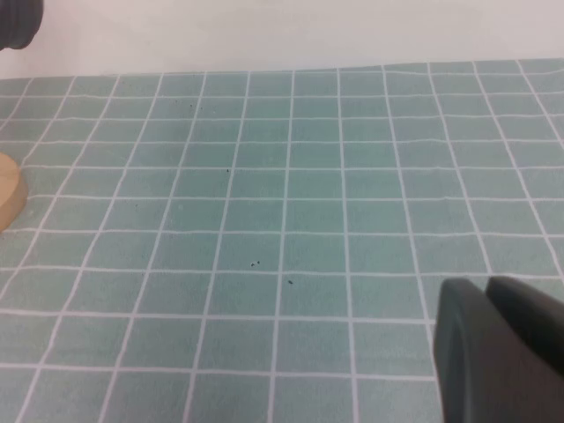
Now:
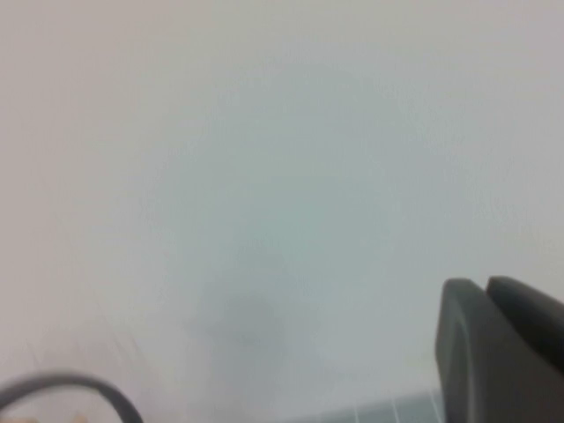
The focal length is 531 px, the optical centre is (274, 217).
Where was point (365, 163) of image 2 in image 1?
out of view
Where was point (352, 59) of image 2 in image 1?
out of view
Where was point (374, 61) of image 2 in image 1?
out of view
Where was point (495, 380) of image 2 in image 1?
on the gripper
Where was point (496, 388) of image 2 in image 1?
on the gripper
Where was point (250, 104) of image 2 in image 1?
out of view
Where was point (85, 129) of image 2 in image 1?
out of view
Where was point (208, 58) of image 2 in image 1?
out of view
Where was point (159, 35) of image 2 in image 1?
out of view
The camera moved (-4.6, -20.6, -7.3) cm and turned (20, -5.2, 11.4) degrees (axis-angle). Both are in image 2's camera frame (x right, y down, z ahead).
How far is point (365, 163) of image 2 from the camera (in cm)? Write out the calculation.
Same point in image 1: out of view, so can't triangulate
Estimated depth ≈ 31.8 cm
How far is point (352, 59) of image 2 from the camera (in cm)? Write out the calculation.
Same point in image 1: out of view, so can't triangulate
Estimated depth ≈ 31.0 cm
